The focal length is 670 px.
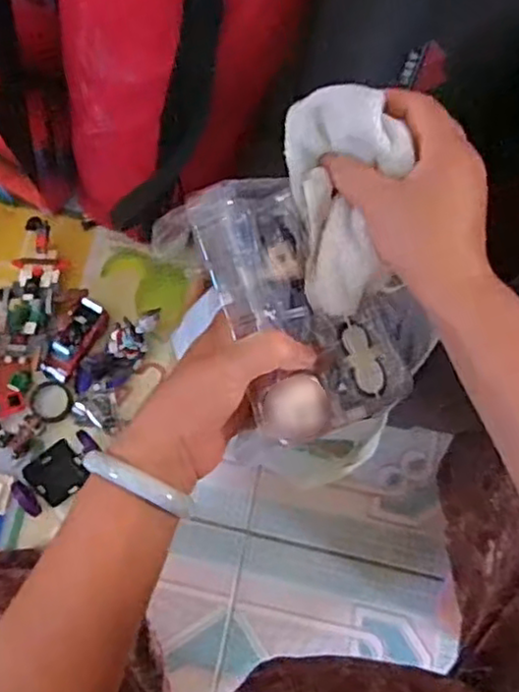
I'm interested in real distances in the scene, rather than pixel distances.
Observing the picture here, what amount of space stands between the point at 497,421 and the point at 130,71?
46.3cm

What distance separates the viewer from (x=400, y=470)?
91.0 cm

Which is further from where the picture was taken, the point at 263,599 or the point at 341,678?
the point at 263,599

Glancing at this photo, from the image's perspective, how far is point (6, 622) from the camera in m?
0.350

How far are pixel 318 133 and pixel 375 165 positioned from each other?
0.156 ft

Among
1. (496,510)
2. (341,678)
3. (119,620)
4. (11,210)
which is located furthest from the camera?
(11,210)

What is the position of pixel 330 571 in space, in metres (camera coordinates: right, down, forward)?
(0.086, 0.282, 0.855)

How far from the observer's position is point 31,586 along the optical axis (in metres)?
0.356

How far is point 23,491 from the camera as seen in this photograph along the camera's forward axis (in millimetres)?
809

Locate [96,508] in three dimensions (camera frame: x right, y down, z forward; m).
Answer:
(-0.092, 0.092, 0.372)

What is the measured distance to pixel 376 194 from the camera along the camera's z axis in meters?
0.424

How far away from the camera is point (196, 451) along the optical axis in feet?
1.324

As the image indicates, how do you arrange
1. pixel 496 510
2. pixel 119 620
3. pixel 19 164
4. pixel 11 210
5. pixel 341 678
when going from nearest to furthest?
pixel 119 620 → pixel 341 678 → pixel 496 510 → pixel 19 164 → pixel 11 210

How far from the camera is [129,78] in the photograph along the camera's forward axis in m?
0.646

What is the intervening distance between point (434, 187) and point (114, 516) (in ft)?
0.889

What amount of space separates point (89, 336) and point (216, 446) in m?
0.513

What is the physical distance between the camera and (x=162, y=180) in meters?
0.757

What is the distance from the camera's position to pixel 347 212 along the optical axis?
17.18 inches

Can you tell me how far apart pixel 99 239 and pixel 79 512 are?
0.623 m

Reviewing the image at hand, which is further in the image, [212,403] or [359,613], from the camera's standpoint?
[359,613]

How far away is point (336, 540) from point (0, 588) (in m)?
0.529

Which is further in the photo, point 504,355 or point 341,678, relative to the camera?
point 341,678

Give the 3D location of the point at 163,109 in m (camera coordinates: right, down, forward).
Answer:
(-0.096, -0.233, 0.661)
